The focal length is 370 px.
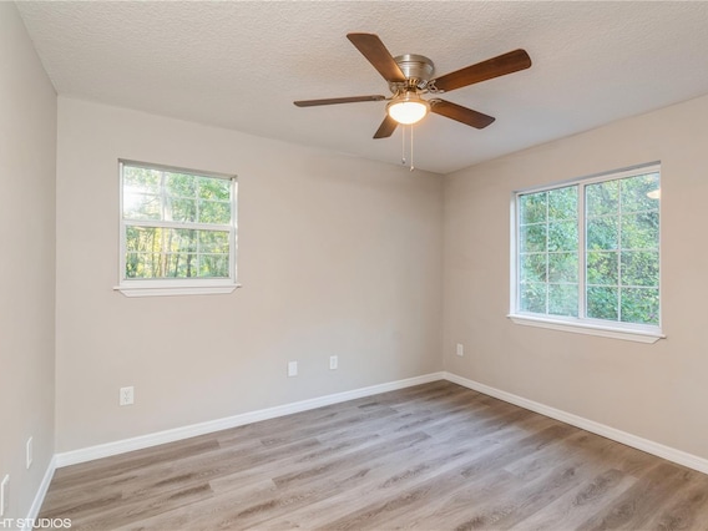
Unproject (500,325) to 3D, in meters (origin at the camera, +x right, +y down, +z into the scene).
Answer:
(1.50, 0.62, 3.72)

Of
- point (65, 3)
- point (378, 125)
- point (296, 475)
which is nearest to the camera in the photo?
point (65, 3)

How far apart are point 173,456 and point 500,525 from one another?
2.15 metres

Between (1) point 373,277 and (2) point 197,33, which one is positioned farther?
(1) point 373,277

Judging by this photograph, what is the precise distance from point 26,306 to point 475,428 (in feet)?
10.1

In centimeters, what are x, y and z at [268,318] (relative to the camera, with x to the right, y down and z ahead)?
(-74, 46, 330)

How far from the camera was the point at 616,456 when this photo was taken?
2536 millimetres

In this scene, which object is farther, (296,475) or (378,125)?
(378,125)

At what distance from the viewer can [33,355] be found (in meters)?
2.02

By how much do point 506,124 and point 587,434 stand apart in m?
2.55

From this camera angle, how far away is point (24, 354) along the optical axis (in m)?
1.87

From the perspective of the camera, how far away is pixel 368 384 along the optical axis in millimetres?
3837

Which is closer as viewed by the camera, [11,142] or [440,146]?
[11,142]

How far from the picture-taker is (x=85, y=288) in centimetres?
262

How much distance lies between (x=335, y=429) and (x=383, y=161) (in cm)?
263

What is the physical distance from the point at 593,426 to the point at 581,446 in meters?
0.34

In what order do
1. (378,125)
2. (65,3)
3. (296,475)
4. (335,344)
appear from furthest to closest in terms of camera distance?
(335,344), (378,125), (296,475), (65,3)

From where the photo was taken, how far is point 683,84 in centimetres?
219

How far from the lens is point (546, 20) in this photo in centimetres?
167

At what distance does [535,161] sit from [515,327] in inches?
62.5

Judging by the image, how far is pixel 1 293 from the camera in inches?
62.1

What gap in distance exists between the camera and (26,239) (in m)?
1.91

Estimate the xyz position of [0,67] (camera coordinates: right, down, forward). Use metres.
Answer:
(-1.43, -0.80, 1.57)
